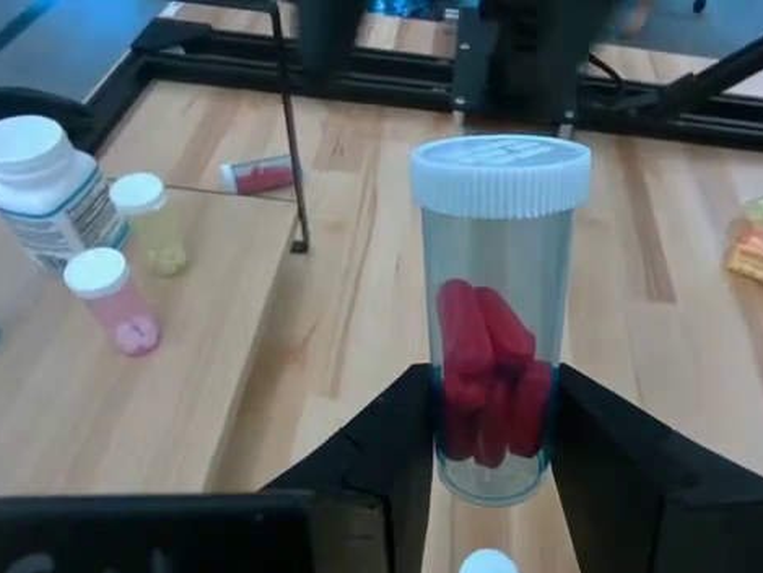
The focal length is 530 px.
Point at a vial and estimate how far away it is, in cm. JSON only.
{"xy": [137, 189], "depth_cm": 27.9}
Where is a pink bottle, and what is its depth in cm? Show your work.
Position in the image: (98, 275)
Endpoints: (97, 317), (134, 286)
Span in the image = √((134 − 97)² + (317 − 286)²) = 48 px
True span ≈ 2.4 cm
Distance = focal length × true span ÷ span in the image = 530 × 2.4 ÷ 48 = 26.5 cm
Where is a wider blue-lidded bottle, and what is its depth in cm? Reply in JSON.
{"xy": [500, 184], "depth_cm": 7.0}
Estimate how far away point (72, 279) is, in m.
0.240
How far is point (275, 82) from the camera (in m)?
0.521
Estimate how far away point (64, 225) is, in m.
0.284
